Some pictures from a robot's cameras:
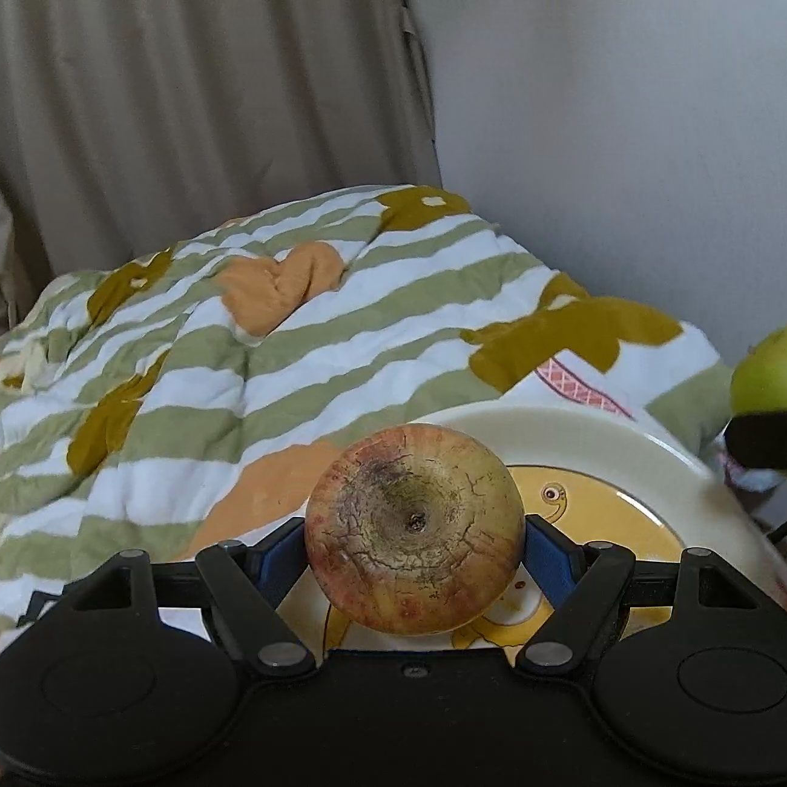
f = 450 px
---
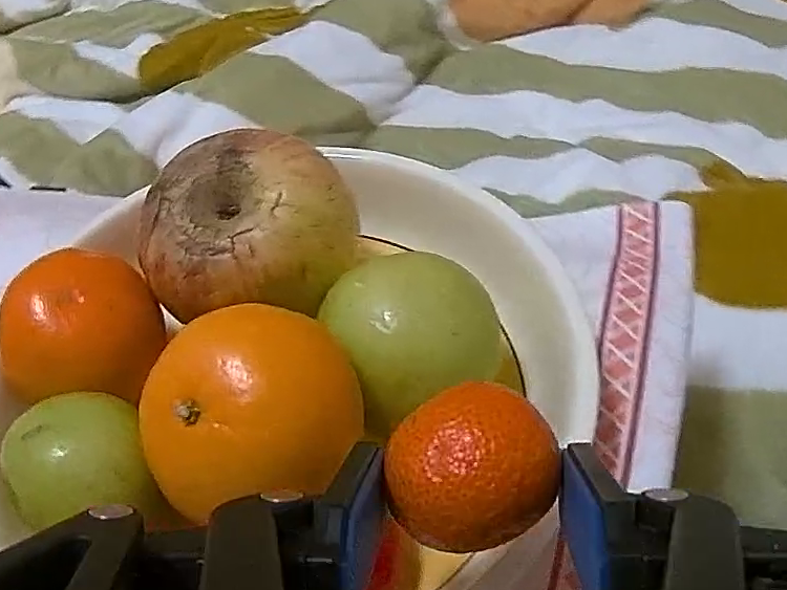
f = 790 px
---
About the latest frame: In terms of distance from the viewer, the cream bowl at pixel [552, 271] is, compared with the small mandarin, farther.
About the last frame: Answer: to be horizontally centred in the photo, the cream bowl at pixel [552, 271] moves left.
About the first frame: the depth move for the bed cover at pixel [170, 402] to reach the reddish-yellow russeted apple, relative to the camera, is closer
